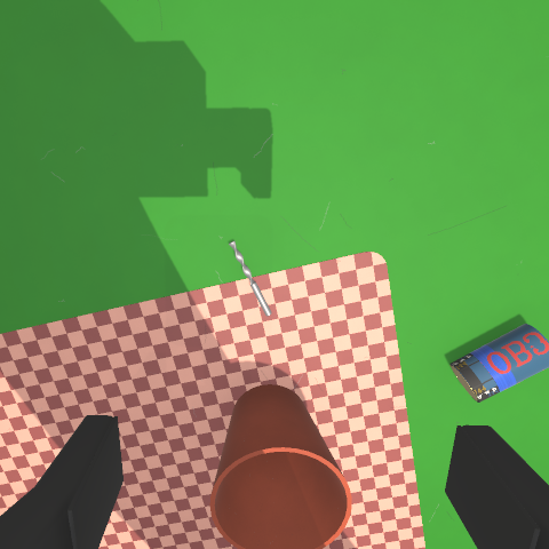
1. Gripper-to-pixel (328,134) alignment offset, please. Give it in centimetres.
right 4.5, up 8.5
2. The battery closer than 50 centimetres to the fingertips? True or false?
true
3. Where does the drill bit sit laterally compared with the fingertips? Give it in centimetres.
left 0.4
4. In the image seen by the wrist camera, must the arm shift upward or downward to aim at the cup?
down
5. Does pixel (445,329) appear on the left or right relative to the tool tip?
right
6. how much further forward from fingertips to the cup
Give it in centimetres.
17.1
